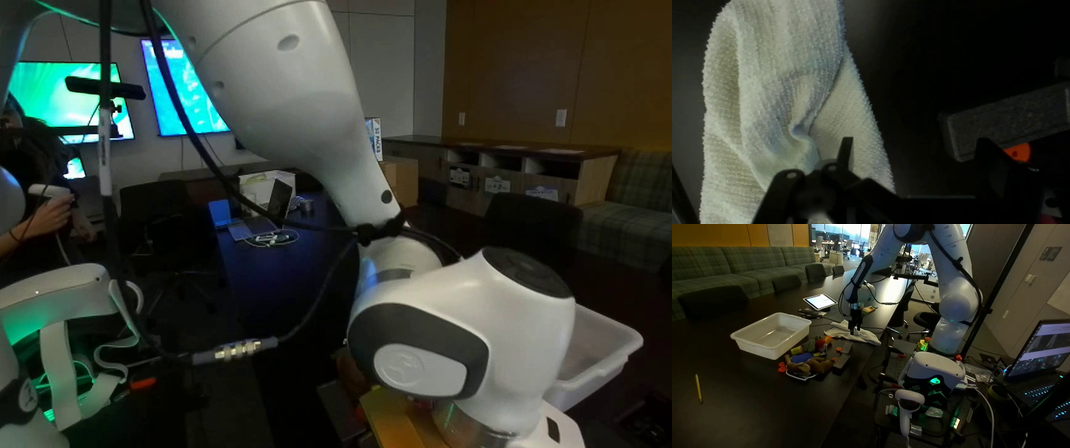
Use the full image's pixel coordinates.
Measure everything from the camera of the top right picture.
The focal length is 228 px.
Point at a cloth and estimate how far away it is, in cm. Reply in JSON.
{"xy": [780, 94], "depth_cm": 17.8}
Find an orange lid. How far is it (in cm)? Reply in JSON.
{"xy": [1018, 151], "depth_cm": 24.4}
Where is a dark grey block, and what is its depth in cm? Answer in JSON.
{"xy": [1007, 120], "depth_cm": 21.7}
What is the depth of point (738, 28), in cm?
17.2
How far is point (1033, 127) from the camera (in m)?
0.22
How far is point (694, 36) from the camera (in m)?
0.20
